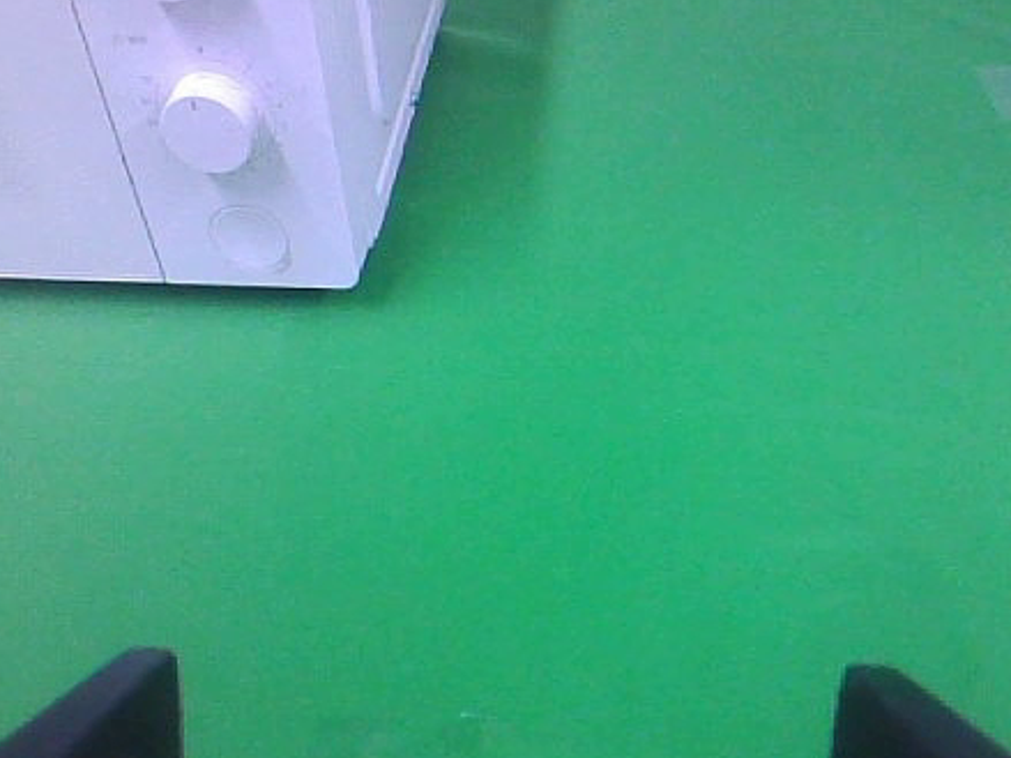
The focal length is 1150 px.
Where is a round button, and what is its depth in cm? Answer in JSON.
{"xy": [210, 120], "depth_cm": 45.1}
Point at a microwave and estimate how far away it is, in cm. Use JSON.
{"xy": [150, 104], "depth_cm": 46.5}
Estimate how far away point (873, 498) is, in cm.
45.2
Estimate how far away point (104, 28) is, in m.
0.44
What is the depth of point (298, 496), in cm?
46.2
